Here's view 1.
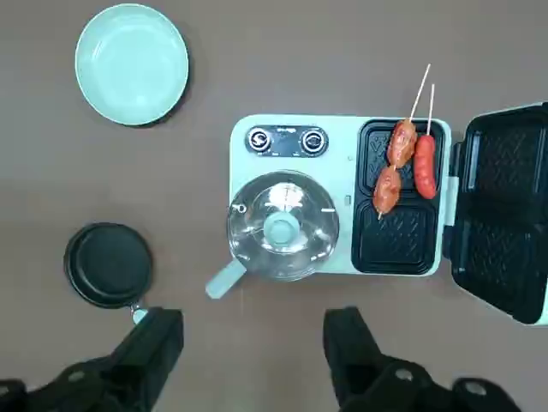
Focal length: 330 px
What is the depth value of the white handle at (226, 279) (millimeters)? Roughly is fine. 501 millimeters
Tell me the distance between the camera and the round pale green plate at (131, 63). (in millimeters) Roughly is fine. 575 millimeters
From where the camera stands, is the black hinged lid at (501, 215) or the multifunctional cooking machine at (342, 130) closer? the black hinged lid
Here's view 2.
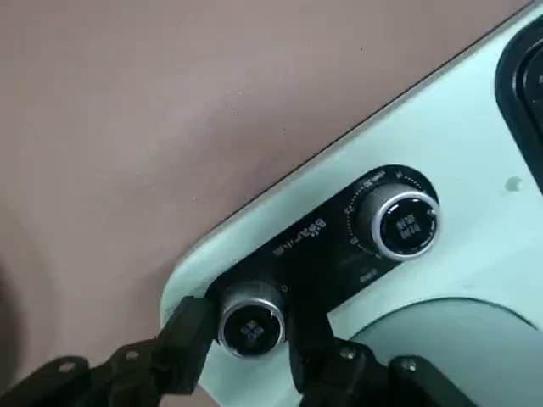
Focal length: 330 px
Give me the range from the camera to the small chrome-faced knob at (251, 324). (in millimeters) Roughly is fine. 149 millimeters
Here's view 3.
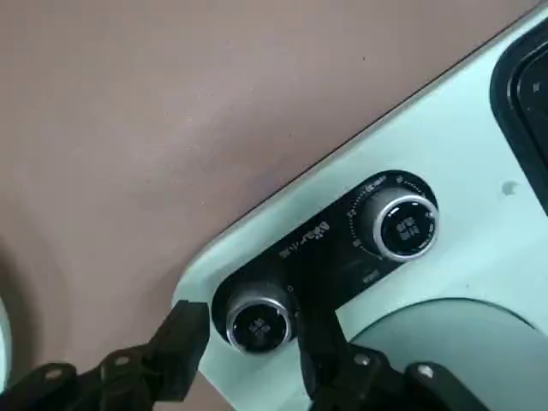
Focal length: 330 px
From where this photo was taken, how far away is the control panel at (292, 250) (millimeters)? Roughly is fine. 171 millimeters
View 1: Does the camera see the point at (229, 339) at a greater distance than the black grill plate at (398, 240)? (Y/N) Y
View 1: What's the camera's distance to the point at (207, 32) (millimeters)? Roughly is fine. 570 millimeters
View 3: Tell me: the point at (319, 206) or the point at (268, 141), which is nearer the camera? the point at (319, 206)
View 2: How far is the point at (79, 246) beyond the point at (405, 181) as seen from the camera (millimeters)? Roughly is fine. 53 millimeters
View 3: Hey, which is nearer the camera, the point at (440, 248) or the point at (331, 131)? the point at (440, 248)
